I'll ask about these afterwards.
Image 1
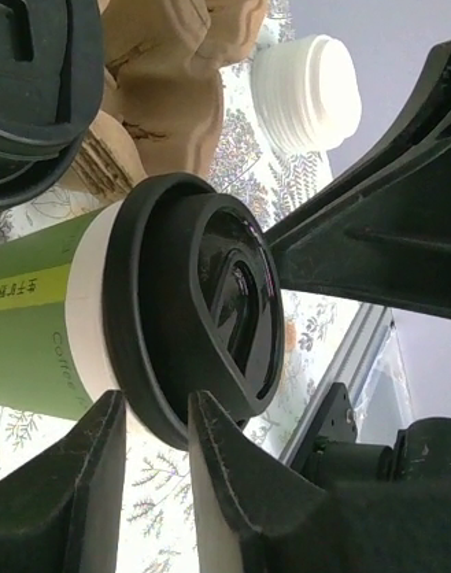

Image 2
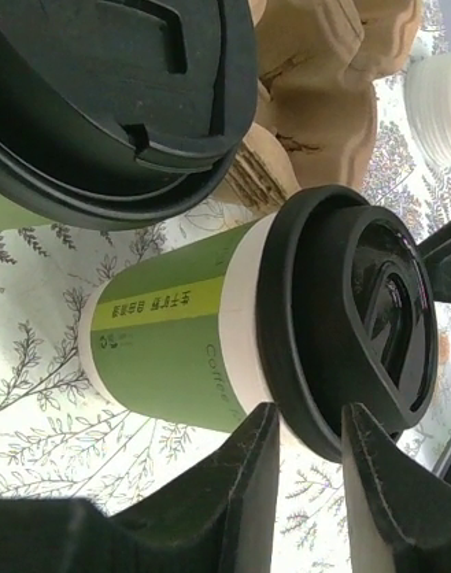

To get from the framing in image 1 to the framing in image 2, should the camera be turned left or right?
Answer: left
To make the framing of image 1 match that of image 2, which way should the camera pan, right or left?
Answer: left
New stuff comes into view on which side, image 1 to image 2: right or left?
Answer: left
